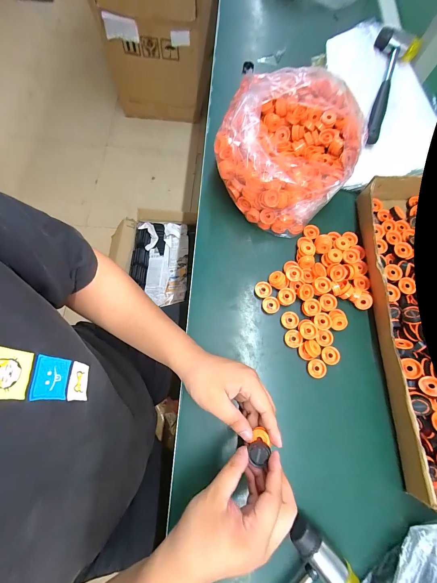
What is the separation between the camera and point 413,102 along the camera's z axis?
484 mm

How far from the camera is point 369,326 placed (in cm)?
40.0

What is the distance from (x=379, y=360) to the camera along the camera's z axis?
383 millimetres

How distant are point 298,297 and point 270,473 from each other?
237 mm

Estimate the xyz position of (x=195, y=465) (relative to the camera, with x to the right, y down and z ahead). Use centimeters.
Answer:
(-3.1, 23.7, 35.6)

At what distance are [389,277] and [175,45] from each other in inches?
55.46

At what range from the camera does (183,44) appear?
1161 mm

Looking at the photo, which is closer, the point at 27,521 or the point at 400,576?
the point at 27,521

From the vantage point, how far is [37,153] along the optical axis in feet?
4.86

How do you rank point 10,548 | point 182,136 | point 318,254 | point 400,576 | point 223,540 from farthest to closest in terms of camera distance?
point 182,136 → point 318,254 → point 400,576 → point 223,540 → point 10,548

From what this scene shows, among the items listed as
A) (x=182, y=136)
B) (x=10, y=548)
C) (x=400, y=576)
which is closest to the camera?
(x=10, y=548)

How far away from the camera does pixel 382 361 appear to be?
37.6 cm

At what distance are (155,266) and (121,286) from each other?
716mm

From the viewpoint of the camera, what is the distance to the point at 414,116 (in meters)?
0.50

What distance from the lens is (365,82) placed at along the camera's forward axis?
2.055 feet

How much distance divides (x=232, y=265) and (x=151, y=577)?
0.38 m

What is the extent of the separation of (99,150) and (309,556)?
5.612 feet

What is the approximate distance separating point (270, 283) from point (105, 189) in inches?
54.18

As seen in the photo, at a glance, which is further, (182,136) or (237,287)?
(182,136)

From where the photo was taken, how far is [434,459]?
12.81 inches

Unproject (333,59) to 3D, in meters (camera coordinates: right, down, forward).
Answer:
(0.261, -0.526, 0.594)

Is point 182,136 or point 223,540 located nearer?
point 223,540

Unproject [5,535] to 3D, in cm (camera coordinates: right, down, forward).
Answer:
(-14.9, 17.0, 18.3)
